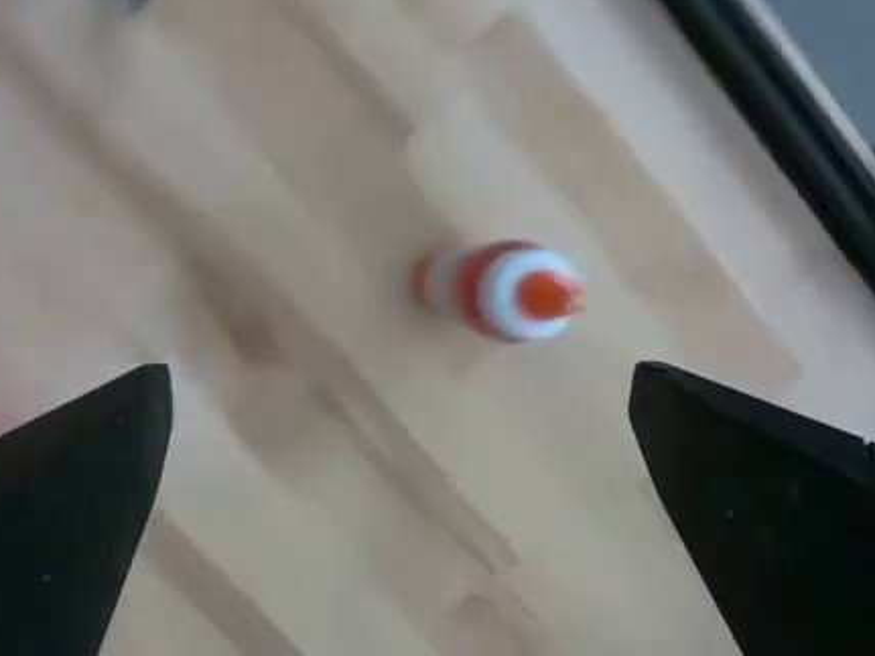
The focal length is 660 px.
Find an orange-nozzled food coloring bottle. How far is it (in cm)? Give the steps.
Position in the image: (506, 287)
Opposite edges: (499, 242), (499, 340)
Span in the image = 340 - 242 = 98 px
Physical span: about 3.2 cm
Distance = focal length * physical span / span in the image = 660 * 3.2 / 98 = 21.6 cm
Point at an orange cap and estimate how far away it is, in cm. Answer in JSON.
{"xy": [551, 293], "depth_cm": 20.0}
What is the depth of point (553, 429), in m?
0.312
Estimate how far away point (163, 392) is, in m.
0.103
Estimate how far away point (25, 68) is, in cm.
27.3
